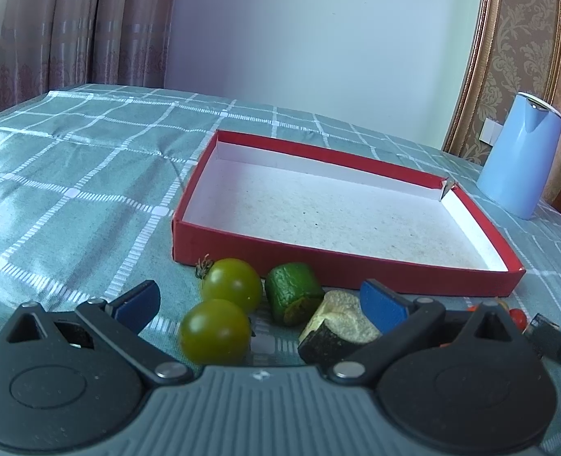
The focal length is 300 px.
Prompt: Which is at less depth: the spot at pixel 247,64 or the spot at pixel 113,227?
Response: The spot at pixel 113,227

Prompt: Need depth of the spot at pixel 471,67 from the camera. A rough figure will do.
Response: 32 inches

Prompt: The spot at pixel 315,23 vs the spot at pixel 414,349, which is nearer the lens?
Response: The spot at pixel 414,349

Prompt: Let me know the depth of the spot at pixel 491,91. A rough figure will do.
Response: 32 inches

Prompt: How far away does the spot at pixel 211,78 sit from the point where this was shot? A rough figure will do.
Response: 46 inches

